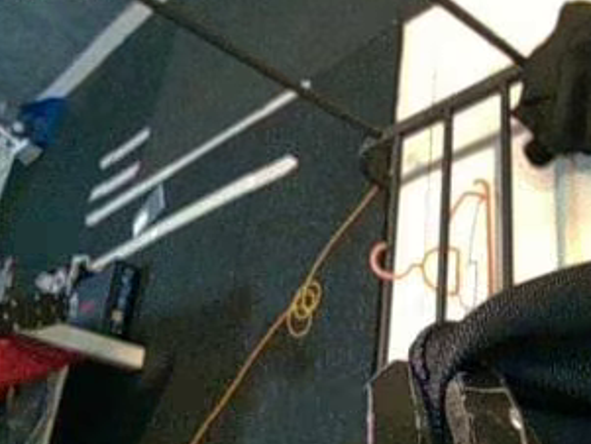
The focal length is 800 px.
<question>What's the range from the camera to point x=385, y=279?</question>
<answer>129.4 cm</answer>
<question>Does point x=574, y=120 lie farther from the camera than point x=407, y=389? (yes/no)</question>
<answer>yes</answer>
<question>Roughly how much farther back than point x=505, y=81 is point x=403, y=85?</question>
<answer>41.0 cm</answer>
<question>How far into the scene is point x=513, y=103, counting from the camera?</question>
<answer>112.0 cm</answer>
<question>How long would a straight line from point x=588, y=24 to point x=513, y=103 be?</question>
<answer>16.4 cm</answer>
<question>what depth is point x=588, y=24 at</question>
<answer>99.4 cm</answer>
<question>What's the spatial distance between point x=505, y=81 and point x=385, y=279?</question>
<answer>38.7 cm</answer>
